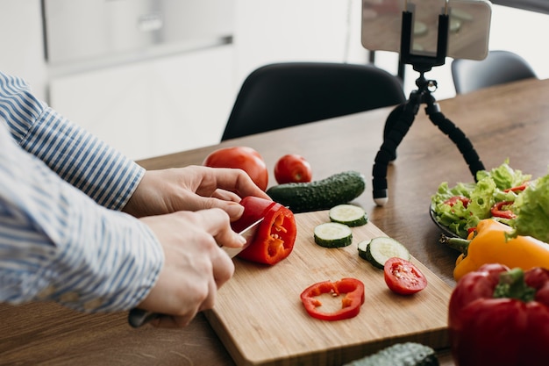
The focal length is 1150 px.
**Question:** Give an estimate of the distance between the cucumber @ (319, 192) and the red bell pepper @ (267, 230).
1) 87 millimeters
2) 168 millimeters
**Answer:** 2

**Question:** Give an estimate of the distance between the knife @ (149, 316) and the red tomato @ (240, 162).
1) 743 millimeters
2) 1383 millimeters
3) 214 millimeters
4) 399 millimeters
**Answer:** 4

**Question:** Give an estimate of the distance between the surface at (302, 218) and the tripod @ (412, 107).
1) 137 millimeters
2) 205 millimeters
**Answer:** 2

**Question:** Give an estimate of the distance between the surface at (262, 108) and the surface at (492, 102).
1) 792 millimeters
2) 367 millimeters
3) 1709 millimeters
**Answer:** 2

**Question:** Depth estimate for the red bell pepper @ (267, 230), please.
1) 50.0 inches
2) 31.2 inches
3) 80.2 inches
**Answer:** 1

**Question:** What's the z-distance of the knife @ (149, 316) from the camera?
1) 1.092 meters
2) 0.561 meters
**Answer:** 1

